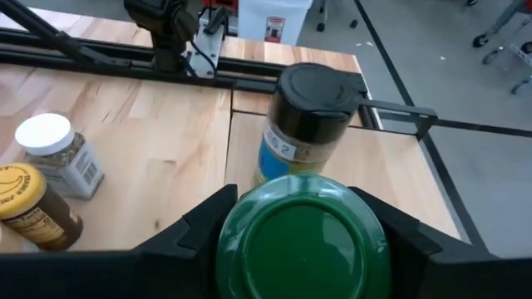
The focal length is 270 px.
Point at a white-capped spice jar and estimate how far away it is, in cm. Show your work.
Pixel: (60, 154)
Opposite edges: (27, 120), (95, 189)
Size in pixels = sqrt((95 - 27)^2 + (189 - 120)^2) = 97 px
Physical size ≈ 10.6 cm
Depth = focal length * physical size / size in pixels = 270 * 10.6 / 97 = 29.5 cm
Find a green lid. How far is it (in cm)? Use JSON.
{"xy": [303, 244], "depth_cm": 6.6}
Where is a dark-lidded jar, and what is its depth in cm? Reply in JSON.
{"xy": [314, 102], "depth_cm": 13.2}
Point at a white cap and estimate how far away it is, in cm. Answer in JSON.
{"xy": [45, 133], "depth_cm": 26.2}
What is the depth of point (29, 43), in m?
0.477
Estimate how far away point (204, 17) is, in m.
0.595
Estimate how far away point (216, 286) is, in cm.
7.1
